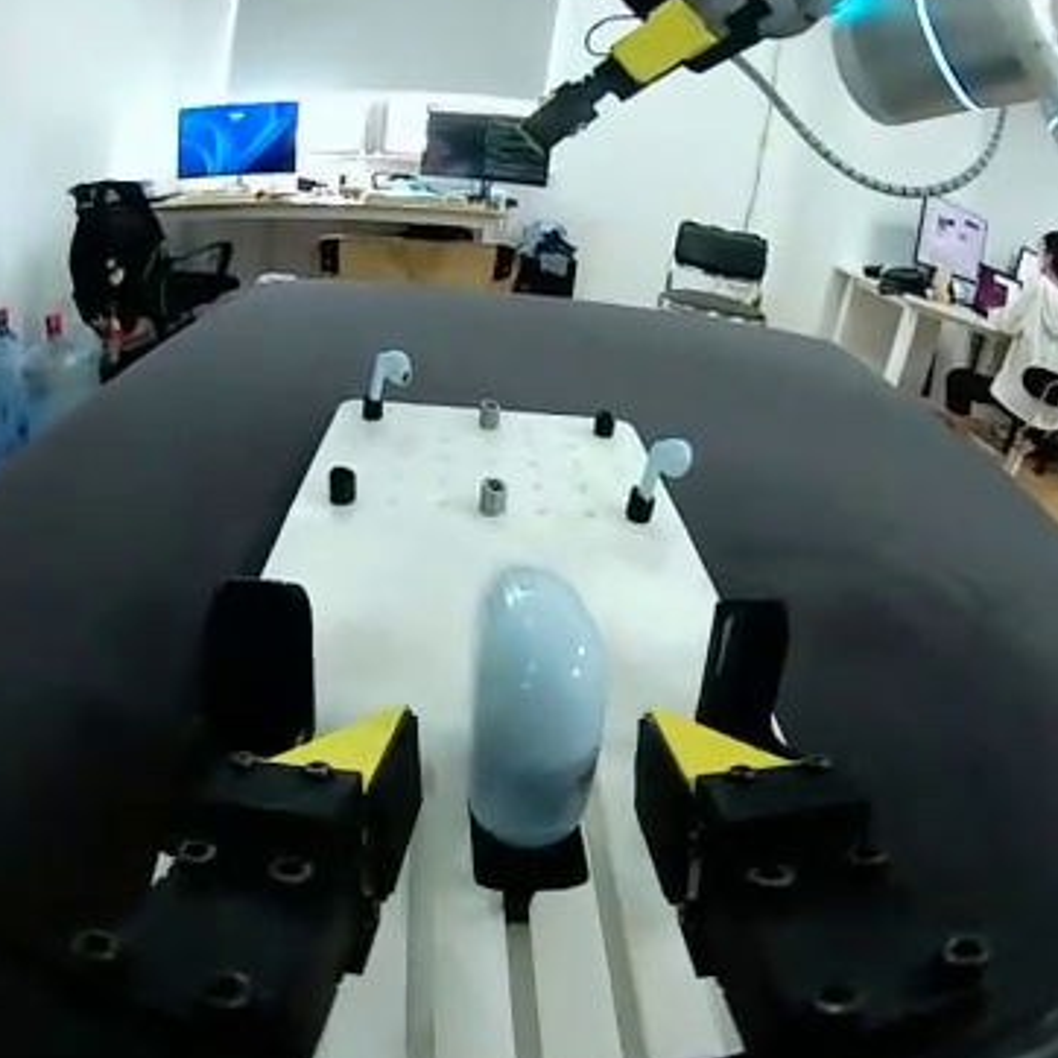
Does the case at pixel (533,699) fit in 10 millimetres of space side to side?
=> no
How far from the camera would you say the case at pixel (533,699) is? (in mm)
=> Its depth is about 95 millimetres.
